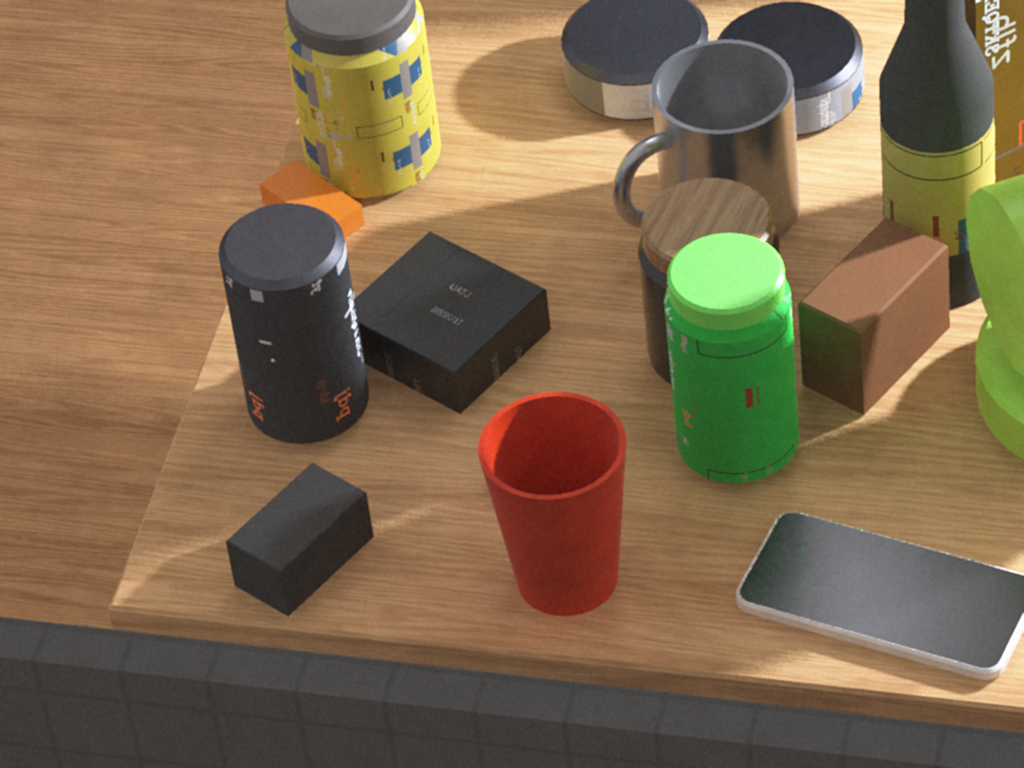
What's the camera depth reading for the can @ (294, 322) (metres)?
2.19 meters
So is the jar @ (731, 358) further from the camera than 3.4 meters, would you say? (Y/N)
N
If I'm looking through this camera, how far away is the block @ (312, 193) (metres)?
2.37 meters
Estimate the true distance between the can @ (294, 322) and the jar @ (731, 358). Report lengths in metres.
0.23 meters
At what distance from the camera does the cup @ (558, 497) appear (metres)?
2.08 meters
how far away is point (503, 669) from the cup @ (558, 497)
Report lengths in metres.
0.12 meters
Estimate depth: point (503, 669). Report lengths in metres.
2.15 meters
What distance separates point (422, 23) from the camera (metres)?
2.33 meters
